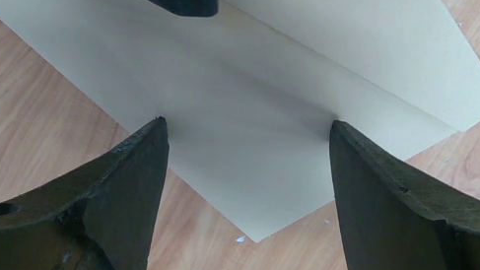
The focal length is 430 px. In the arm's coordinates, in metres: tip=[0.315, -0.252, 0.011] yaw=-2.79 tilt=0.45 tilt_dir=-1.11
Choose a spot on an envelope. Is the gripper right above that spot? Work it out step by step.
Envelope: at (330, 42)
Going straight down, the gripper lands at: (249, 126)
Error right in the image ≈ 0.026 m
Error up in the image ≈ 0.033 m
Image right, in the arm's axes = (cos(yaw), sin(yaw)) = (cos(-2.79), sin(-2.79)) = (-0.939, -0.344)
Image up, in the arm's axes = (-sin(yaw), cos(yaw)) = (0.344, -0.939)
Move = error right × image right + error up × image up = 0.026 × (-0.939, -0.344) + 0.033 × (0.344, -0.939) = (-0.013, -0.040) m
New position = tip + move = (0.315, -0.252) + (-0.013, -0.040) = (0.302, -0.292) m
Length of the move = √((-0.013)² + (-0.040)²) = 0.042 m
Lined up (within 0.02 m)? 0.042 ≥ 0.02, so no
